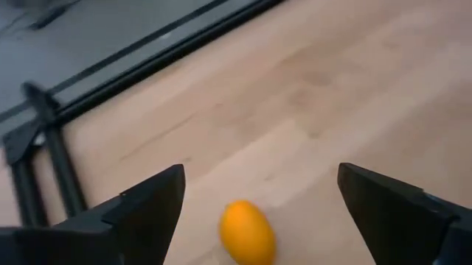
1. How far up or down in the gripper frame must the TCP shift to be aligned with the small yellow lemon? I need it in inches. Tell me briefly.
4.9 in down in the wrist view.
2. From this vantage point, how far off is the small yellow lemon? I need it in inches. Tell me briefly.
Estimated at 9.8 in.
